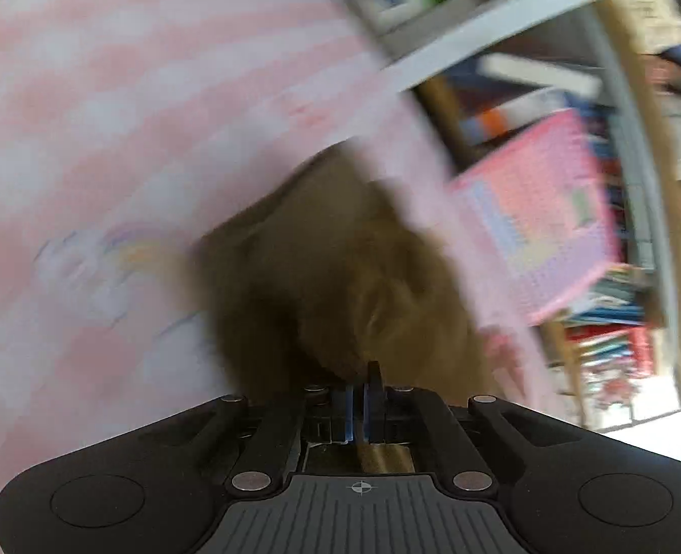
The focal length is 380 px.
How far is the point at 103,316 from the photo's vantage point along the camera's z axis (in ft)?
0.392

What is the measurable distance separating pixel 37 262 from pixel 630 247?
714mm

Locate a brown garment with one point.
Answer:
(342, 285)

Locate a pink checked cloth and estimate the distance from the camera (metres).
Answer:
[109, 107], 0.139 metres

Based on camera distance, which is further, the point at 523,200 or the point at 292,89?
the point at 523,200

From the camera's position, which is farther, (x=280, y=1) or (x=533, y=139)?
(x=533, y=139)

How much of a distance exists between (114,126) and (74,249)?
0.062 m

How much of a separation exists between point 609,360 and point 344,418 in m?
0.837

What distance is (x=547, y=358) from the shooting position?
0.650m

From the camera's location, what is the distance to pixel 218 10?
0.215 metres

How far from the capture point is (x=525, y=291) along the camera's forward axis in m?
0.540

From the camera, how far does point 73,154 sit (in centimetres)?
12.2

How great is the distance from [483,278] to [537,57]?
11.68 inches

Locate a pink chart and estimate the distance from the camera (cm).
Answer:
(539, 213), 47.8 cm

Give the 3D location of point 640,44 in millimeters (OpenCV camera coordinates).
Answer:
(371, -298, 294)

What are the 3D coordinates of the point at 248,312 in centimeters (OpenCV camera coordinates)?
(-4.2, 1.6, 17.1)

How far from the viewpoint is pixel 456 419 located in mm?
82

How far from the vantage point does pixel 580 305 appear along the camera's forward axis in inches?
23.78

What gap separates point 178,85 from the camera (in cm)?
17.4

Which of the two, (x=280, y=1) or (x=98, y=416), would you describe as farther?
(x=280, y=1)
